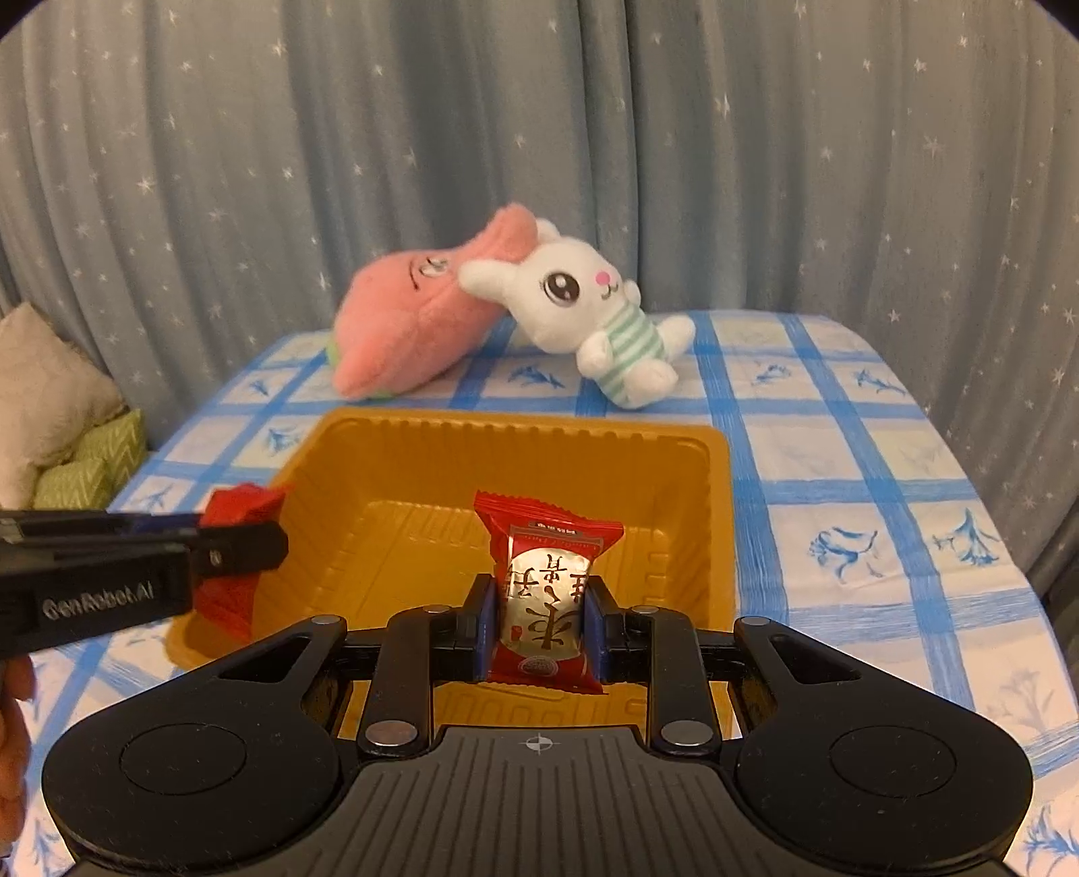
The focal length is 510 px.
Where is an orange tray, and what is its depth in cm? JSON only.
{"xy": [380, 522], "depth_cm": 34.8}
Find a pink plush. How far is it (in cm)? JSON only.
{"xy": [406, 321], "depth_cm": 41.7}
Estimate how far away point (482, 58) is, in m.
0.507
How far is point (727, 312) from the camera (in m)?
0.576
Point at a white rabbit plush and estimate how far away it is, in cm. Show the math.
Position in the image: (567, 297)
Edge pixels: (519, 262), (677, 379)
Size in the image = √((677 - 519)² + (379 - 262)²) = 197 px
Physical size ≈ 15.5 cm
Distance from the camera = focal length × physical size / size in the image = 510 × 15.5 / 197 = 40.1 cm
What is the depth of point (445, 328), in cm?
43.4
